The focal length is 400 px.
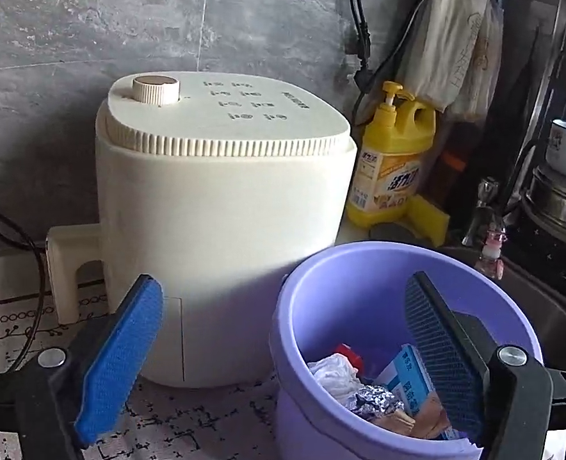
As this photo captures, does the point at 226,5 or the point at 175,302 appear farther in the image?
the point at 226,5

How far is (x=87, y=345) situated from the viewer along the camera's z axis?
8.3 centimetres

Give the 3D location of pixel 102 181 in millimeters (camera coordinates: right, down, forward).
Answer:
(-128, -31, 257)

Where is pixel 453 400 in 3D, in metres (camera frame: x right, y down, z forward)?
(0.039, 0.041, 0.080)

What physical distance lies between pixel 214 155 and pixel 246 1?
10.96 inches

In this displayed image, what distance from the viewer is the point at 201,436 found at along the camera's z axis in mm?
321

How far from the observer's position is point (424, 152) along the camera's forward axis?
0.631 meters

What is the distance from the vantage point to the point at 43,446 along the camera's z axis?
0.174 ft

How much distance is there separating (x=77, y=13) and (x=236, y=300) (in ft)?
1.021

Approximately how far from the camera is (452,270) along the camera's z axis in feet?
1.035

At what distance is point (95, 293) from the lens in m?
0.437

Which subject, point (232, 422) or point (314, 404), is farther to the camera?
point (232, 422)

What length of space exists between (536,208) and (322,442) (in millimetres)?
594

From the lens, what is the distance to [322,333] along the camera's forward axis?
34.2cm

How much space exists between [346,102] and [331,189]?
335 mm

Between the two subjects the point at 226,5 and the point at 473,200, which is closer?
the point at 226,5

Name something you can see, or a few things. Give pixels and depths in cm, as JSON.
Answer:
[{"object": "cream appliance", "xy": [224, 228], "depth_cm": 25.6}, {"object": "crumpled foil ball", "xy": [374, 404], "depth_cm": 25.5}, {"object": "purple bucket", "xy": [333, 433], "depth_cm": 19.0}]

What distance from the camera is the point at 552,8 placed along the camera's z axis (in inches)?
20.56
